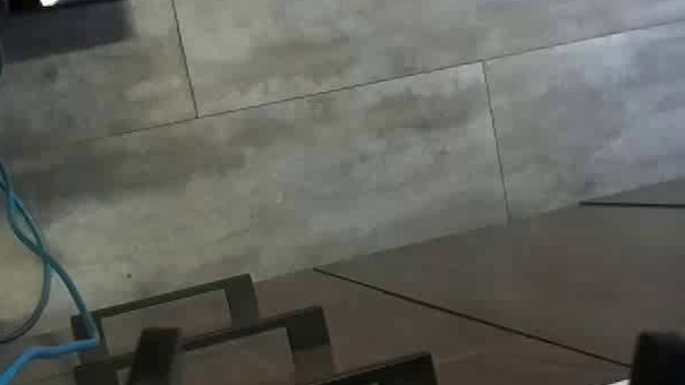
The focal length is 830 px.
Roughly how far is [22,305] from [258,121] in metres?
0.43

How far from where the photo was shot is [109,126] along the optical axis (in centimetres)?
116.3

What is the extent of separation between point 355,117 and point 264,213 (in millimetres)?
200

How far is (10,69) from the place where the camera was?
44.26 inches

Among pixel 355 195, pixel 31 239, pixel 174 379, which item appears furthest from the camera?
pixel 355 195

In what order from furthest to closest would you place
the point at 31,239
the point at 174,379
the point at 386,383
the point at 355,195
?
the point at 355,195, the point at 31,239, the point at 386,383, the point at 174,379

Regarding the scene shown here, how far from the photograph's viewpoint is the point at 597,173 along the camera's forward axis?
1388mm

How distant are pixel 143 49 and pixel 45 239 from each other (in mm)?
303

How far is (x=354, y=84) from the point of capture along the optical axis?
4.178 ft

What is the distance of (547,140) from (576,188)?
9.1 centimetres

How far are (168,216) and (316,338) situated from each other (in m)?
0.55

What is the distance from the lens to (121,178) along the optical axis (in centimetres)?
116.6

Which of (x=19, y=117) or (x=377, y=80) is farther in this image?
(x=377, y=80)

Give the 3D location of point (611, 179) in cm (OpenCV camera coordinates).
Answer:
(42.4, -1.7, 139.5)

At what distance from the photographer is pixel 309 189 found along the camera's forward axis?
49.11 inches

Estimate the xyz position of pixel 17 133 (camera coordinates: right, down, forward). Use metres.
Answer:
(-0.451, -0.084, 1.126)

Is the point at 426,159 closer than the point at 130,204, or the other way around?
the point at 130,204

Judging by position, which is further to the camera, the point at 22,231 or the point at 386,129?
the point at 386,129

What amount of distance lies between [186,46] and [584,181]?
2.166ft

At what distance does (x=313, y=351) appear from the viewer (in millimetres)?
650

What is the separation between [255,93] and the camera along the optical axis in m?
1.23

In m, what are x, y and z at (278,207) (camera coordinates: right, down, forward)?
(-0.096, 0.023, 1.232)

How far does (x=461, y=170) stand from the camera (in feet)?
4.34
